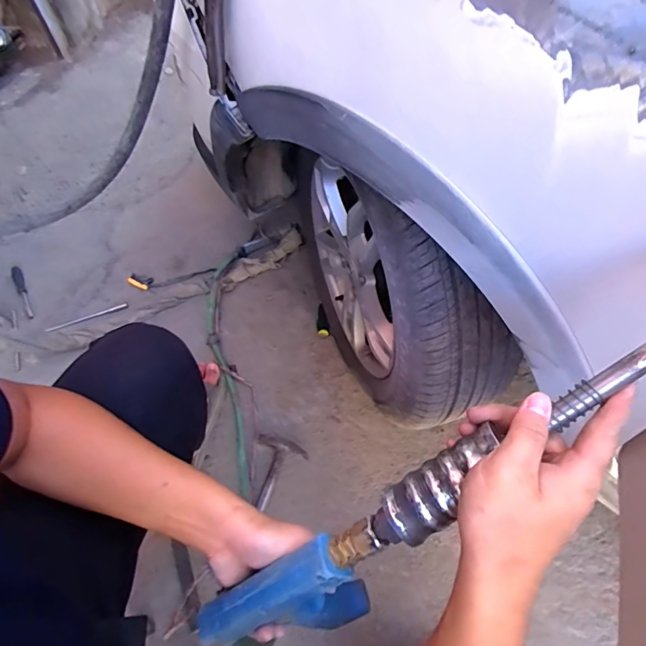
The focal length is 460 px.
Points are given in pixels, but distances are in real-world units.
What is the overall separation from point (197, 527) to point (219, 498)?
1.21 inches

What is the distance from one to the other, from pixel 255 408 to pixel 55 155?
1.10 m

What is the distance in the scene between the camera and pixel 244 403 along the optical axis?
1.04m

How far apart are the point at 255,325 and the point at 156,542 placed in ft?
1.69

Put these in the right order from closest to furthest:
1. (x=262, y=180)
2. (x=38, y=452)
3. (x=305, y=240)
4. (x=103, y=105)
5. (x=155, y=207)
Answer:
(x=38, y=452) < (x=262, y=180) < (x=305, y=240) < (x=155, y=207) < (x=103, y=105)

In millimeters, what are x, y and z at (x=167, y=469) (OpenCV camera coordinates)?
(-148, 139, 433)

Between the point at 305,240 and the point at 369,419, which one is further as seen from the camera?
the point at 305,240

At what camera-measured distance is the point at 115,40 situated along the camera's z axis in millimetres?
1720

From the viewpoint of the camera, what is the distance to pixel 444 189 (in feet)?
1.43

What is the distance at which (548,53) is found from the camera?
0.33 metres

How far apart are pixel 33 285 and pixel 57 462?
3.266ft

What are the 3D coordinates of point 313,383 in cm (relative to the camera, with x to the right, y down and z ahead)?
(-2.1, 14.1, 106.0)

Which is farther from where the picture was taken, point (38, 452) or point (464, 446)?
point (38, 452)

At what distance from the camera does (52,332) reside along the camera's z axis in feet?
3.65

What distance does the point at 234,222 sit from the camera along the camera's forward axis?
4.146 feet

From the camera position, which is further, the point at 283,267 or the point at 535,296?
the point at 283,267

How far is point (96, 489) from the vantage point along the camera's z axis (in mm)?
421

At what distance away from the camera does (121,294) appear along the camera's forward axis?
1.19 metres

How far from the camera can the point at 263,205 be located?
1018 millimetres

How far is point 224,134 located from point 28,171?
112.2 cm

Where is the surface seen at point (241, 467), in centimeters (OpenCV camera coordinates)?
(-17.3, 30.6, 96.5)

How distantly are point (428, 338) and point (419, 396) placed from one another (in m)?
0.12

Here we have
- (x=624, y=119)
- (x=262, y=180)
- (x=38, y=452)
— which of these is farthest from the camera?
(x=262, y=180)
